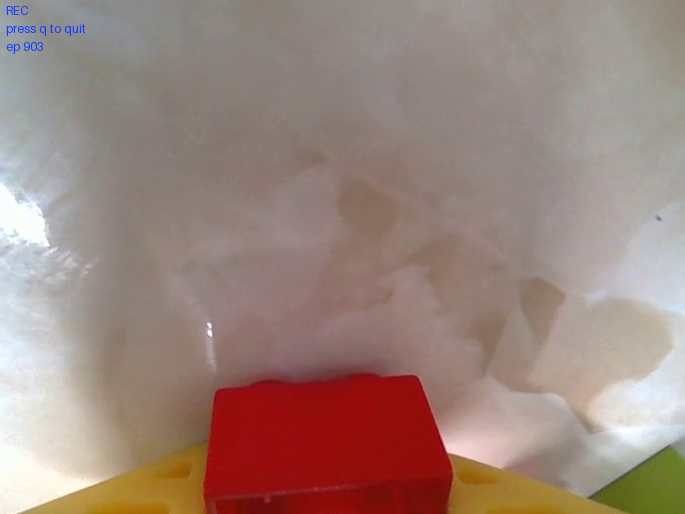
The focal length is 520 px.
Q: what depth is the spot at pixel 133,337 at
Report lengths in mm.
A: About 75 millimeters.
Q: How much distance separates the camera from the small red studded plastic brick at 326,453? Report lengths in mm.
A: Maybe 72 millimeters.
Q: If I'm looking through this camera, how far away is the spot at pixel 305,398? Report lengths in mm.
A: The depth is 81 millimeters.
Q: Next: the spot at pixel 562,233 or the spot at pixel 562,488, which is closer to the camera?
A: Looks like the spot at pixel 562,233.
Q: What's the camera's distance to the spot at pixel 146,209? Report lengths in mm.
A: 67 millimeters or so.
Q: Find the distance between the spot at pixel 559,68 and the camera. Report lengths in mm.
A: Approximately 70 millimeters.
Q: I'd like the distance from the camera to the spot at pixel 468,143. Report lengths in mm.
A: Roughly 72 millimeters from the viewpoint.
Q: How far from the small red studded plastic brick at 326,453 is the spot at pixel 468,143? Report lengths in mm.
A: It's about 47 millimeters.
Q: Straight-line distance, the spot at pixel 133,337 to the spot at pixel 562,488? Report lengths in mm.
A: Close to 100 millimeters.
